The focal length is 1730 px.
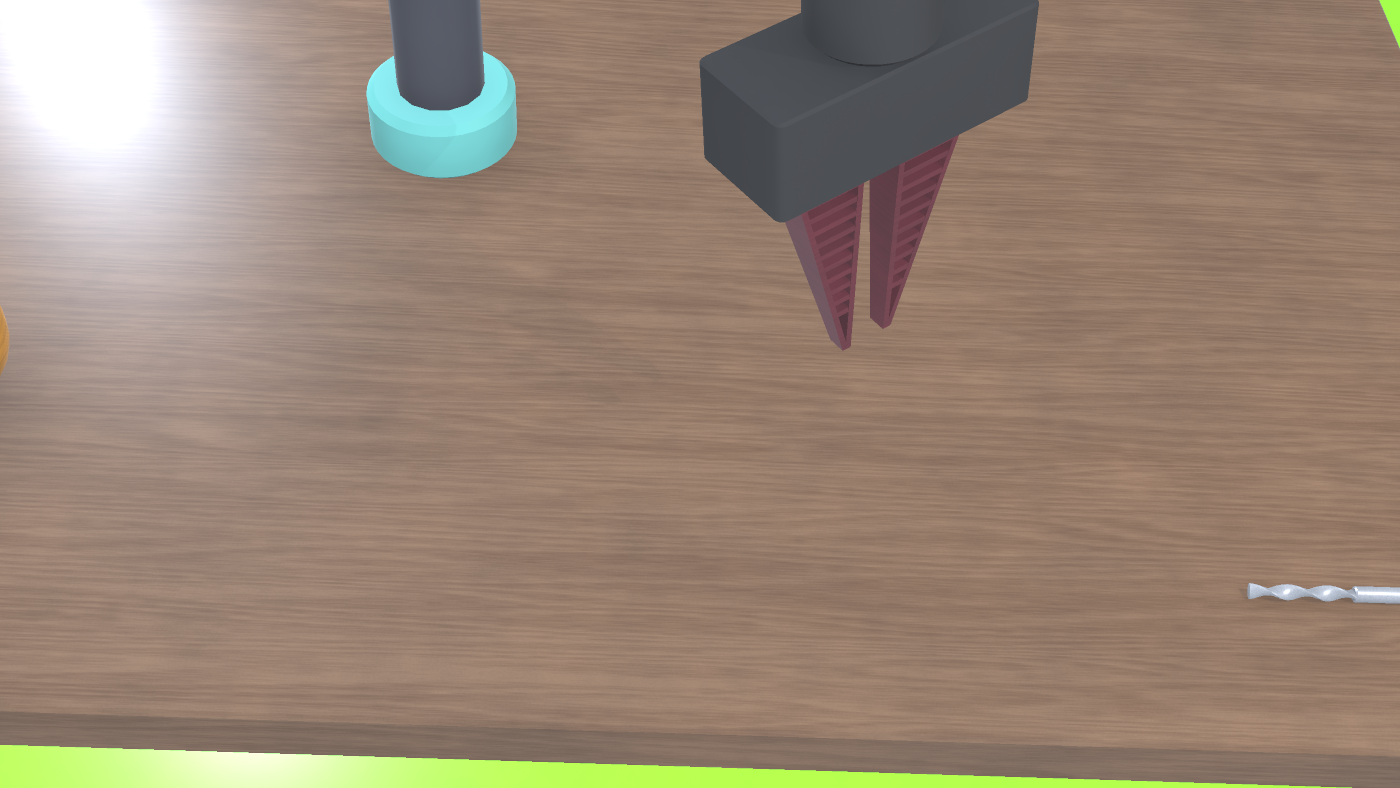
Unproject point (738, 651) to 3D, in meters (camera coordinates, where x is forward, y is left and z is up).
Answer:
(0.716, -0.016, -0.107)

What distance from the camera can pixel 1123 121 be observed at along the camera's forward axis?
0.96m

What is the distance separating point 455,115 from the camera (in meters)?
0.88

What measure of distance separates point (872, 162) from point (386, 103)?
360 mm

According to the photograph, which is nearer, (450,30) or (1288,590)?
(1288,590)

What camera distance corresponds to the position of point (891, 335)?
2.765ft

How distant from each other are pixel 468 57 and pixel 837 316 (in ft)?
0.94

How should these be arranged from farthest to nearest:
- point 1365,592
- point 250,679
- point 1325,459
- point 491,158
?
1. point 491,158
2. point 1325,459
3. point 1365,592
4. point 250,679

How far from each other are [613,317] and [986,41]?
0.29 metres

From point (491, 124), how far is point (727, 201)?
128 mm

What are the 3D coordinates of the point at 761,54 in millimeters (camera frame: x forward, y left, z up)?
(599, -21, 118)

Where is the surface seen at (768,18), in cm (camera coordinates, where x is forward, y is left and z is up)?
(101.1, -4.0, 22.0)

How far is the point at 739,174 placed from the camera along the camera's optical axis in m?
0.61

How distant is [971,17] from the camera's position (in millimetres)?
608

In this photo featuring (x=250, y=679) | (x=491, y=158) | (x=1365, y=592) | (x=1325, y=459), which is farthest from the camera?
(x=491, y=158)

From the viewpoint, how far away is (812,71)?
1.939 feet

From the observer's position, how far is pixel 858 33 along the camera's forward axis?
22.79 inches

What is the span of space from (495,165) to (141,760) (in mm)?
688

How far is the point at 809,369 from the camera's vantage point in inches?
32.48

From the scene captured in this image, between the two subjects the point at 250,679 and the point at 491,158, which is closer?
the point at 250,679

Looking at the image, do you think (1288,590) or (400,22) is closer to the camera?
(1288,590)

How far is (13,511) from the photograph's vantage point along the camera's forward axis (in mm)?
747

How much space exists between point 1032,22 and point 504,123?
0.36 meters
